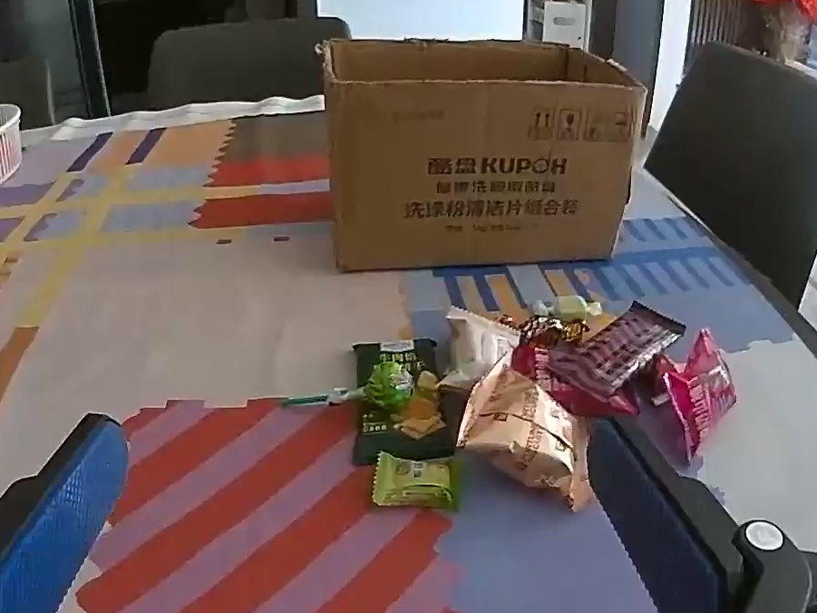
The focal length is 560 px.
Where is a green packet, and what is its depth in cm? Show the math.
Location: (401, 481)
Edges: (373, 478), (458, 483)
Span in pixels = √((458 − 373)² + (483 − 478)²) = 85 px
True span ≈ 4.2 cm
Depth = focal length × true span ÷ span in pixels = 560 × 4.2 ÷ 85 = 27.7 cm
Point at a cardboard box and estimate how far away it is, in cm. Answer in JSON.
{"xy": [466, 152], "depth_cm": 37.8}
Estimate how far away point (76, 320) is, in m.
0.39
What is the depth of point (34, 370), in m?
0.34
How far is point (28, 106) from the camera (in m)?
0.86
